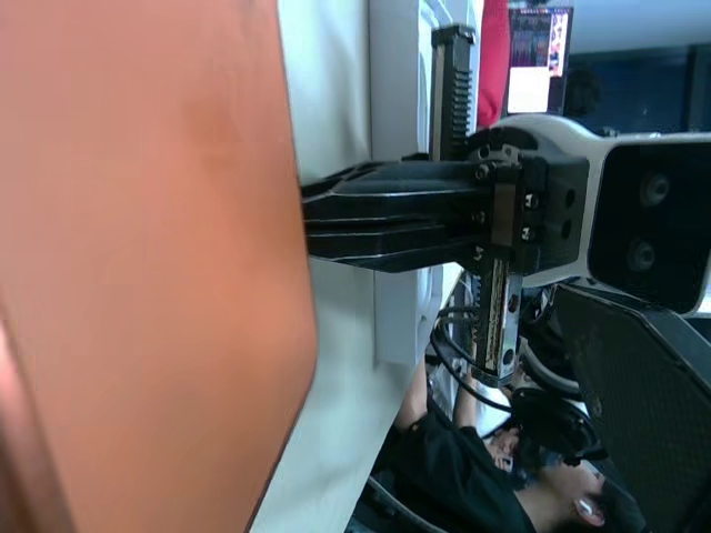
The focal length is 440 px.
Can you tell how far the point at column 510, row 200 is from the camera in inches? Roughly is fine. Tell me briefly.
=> Around 5 inches.
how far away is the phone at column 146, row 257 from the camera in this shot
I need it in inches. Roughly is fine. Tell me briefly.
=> About 3 inches.
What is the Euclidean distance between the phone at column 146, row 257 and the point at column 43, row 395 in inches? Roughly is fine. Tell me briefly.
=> Close to 1 inch.
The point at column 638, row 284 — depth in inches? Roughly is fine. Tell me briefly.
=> Its depth is about 5 inches.
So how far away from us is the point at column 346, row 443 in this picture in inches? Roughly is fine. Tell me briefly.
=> Depth: 8 inches.
